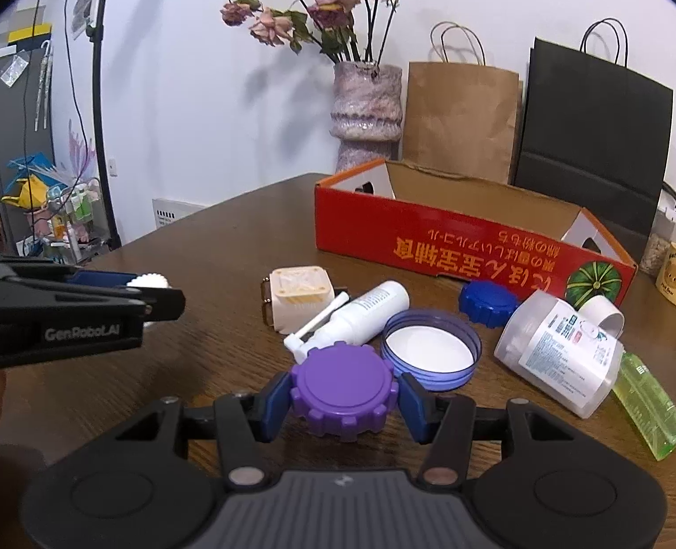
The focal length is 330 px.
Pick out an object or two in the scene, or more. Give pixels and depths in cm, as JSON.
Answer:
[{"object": "red box", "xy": [433, 247], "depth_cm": 30.2}, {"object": "purple cap", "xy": [343, 387], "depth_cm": 13.4}]

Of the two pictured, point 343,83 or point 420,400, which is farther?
point 343,83

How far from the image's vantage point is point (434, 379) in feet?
0.600

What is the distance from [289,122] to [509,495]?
32.82 inches

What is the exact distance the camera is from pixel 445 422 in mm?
77

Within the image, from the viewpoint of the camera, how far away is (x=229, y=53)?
2.418 feet

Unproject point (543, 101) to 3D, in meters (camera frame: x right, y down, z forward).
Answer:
(0.312, -0.276, 0.386)

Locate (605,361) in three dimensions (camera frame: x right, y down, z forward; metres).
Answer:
(0.166, 0.050, 0.149)

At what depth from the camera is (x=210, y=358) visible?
0.207 metres

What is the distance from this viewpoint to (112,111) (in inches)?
43.24

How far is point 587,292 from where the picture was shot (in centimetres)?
24.7

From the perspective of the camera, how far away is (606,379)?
140 mm

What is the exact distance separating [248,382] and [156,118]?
118.2 centimetres

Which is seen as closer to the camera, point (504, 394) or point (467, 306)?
point (504, 394)

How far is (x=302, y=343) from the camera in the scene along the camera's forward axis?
0.199 m

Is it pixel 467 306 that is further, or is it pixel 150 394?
pixel 467 306

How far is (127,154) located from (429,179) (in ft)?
4.239

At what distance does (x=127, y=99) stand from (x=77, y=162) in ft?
2.218
